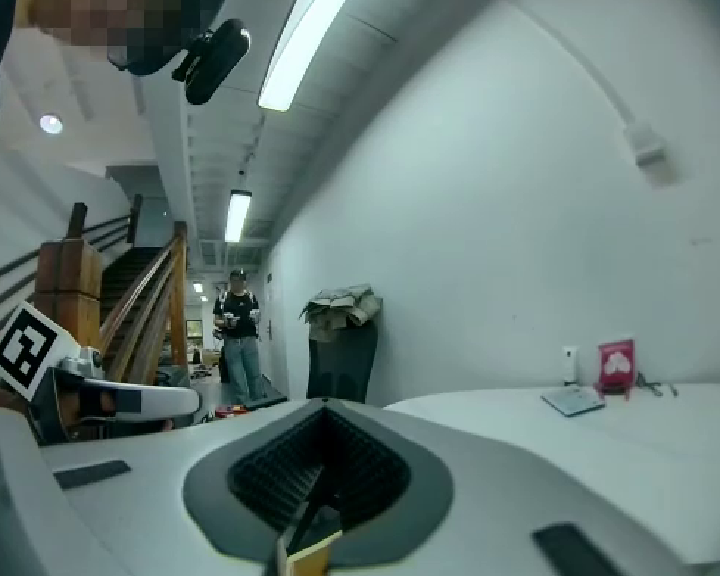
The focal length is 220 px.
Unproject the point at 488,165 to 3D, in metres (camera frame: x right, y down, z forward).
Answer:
(0.455, -0.421, 0.694)

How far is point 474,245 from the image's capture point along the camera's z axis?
76.0cm

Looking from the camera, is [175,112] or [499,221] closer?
[499,221]

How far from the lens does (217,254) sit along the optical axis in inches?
130.59

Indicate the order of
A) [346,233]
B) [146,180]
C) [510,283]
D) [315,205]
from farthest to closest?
[146,180] → [315,205] → [346,233] → [510,283]

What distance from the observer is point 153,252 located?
313.3cm

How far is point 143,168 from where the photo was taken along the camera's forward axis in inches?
111.97

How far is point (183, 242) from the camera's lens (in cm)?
213.6

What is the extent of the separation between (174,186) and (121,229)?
3147 millimetres

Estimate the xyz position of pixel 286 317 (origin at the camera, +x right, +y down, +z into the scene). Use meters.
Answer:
(-0.866, 0.350, 2.535)

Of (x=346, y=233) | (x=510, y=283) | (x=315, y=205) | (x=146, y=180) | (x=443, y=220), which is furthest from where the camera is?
(x=146, y=180)

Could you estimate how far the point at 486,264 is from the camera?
728 millimetres

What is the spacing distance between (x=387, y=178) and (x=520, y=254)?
74.1 centimetres

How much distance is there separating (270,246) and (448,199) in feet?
9.588

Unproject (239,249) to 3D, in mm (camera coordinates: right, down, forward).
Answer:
(-2060, -680, 3480)

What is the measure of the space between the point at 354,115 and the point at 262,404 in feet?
6.108

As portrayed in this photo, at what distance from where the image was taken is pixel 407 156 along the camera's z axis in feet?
3.240

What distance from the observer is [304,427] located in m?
0.084

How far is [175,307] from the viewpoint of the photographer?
1.991 m

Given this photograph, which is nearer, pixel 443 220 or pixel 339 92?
pixel 443 220

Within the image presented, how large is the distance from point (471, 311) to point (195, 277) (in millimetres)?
4470

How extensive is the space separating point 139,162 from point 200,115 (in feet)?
11.644

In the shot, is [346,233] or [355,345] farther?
[346,233]
